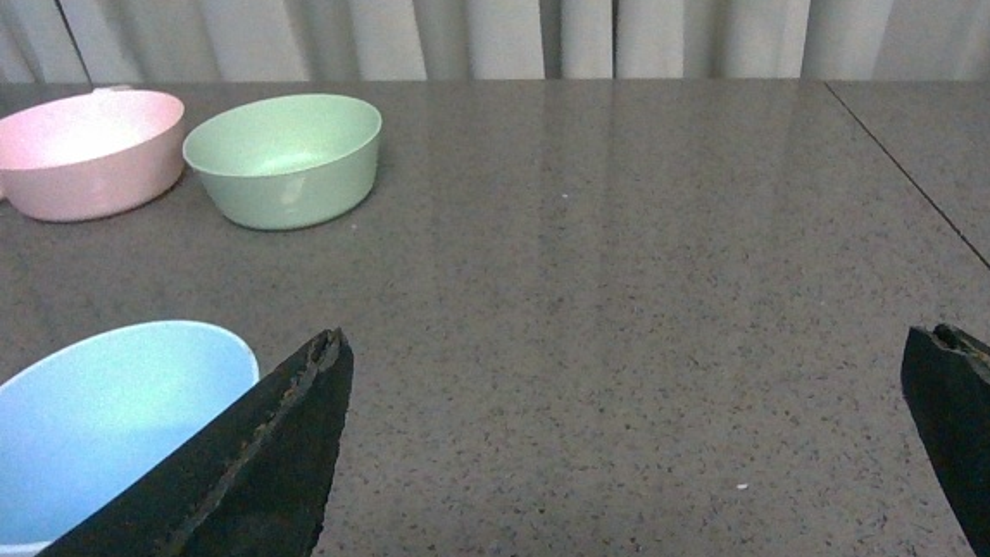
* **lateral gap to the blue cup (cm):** left: 15
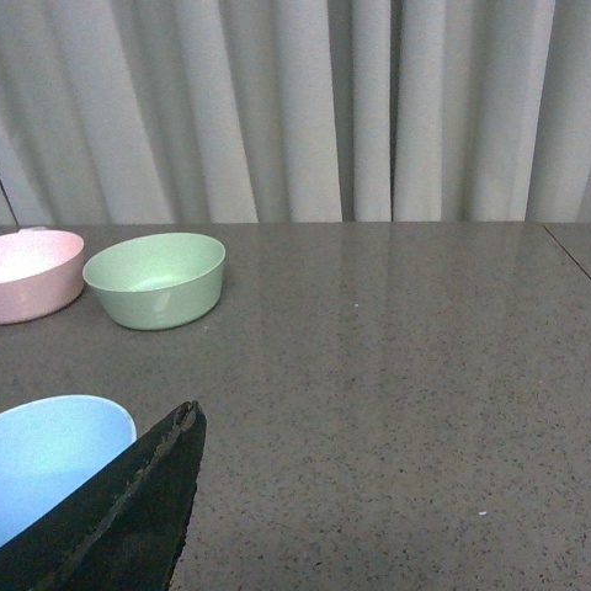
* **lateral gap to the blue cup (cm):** left: 15
